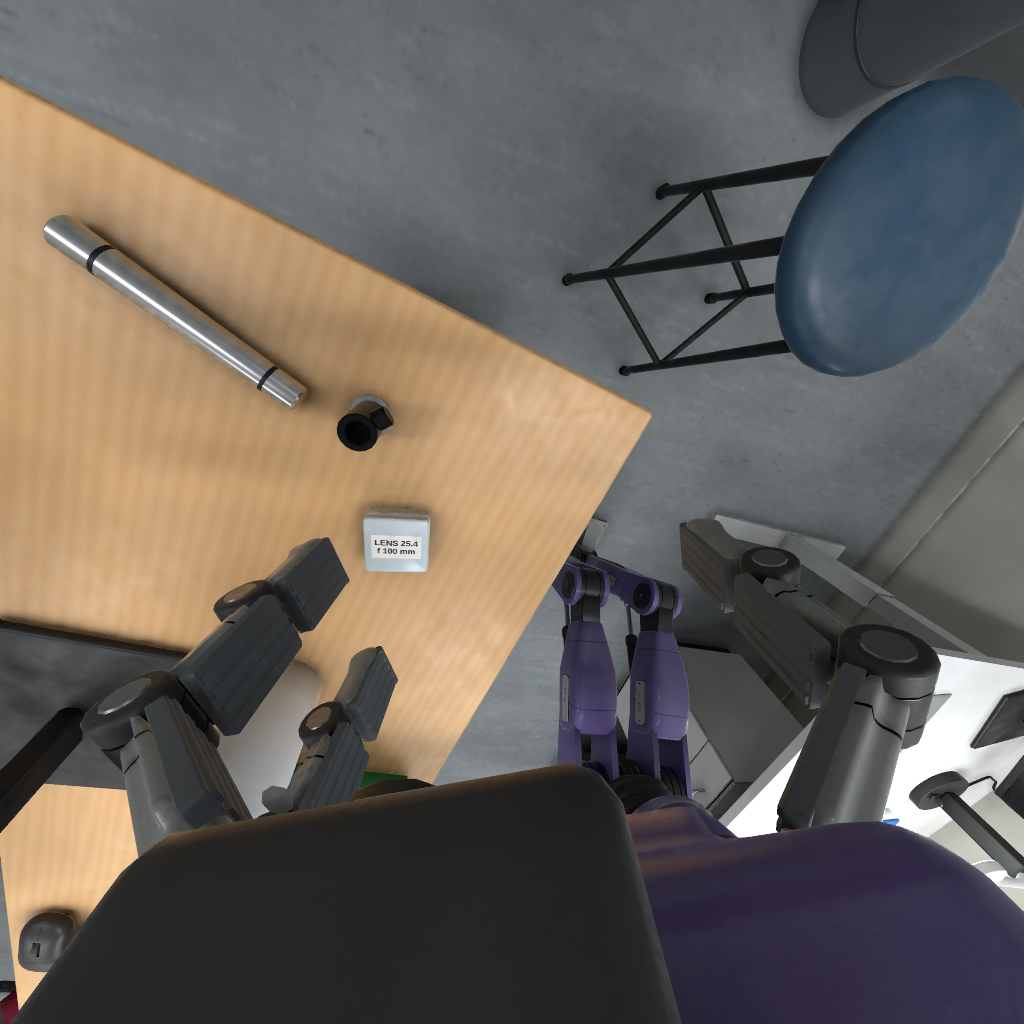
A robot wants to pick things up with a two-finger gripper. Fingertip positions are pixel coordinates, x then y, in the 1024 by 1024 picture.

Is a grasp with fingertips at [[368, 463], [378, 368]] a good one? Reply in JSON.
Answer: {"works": true}

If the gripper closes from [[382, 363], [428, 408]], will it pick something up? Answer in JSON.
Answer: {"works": false, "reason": "slips"}

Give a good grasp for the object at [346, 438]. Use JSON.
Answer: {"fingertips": [[361, 385], [383, 451]]}

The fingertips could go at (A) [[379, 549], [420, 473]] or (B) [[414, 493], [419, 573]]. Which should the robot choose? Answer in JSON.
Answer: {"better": "B", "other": "finger_hits_object"}

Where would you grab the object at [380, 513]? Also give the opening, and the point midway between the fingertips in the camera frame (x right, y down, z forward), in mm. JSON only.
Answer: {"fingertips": [[354, 534], [442, 536]], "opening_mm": 73, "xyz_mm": [-98, 20, 329]}

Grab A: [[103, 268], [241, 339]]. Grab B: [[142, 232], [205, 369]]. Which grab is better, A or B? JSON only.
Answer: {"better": "B", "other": "too_narrow"}

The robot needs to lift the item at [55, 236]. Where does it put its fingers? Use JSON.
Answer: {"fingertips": [[185, 349], [216, 297]]}

